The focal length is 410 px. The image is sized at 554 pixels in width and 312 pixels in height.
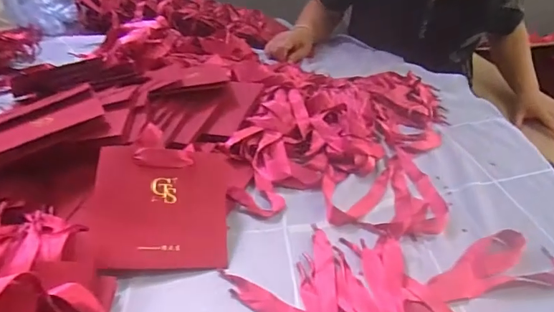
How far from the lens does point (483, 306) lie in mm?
407

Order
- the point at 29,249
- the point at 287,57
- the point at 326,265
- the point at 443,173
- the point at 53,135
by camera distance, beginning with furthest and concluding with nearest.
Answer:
the point at 287,57, the point at 443,173, the point at 53,135, the point at 326,265, the point at 29,249

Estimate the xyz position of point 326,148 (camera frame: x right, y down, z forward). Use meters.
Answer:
(0.073, -0.010, 0.602)

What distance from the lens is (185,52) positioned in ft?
2.73

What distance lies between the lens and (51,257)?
1.157 ft

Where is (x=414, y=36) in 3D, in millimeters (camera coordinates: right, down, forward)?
(345, -298, 1035)

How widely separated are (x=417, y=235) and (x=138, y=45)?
601mm

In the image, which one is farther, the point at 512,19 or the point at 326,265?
the point at 512,19

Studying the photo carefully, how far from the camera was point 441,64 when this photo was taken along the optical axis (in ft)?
3.51

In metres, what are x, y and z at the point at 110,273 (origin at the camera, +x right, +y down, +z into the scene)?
(-0.156, 0.110, 0.383)

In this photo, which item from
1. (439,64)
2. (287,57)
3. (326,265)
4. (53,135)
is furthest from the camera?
(439,64)

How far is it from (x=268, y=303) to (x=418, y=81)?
0.58 m

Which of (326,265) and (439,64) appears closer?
(326,265)

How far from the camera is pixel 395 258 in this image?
0.44m

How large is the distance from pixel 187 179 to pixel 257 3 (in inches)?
46.03

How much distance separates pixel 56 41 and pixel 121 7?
18.6 cm

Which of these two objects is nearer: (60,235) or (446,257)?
(60,235)

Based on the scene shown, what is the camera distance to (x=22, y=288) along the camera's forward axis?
294 millimetres

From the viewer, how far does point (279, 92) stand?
66.5 cm

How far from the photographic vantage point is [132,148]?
1.527 feet

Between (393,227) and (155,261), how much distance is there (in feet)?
0.89

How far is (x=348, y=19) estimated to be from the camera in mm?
1157

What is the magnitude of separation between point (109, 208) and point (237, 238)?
5.56 inches
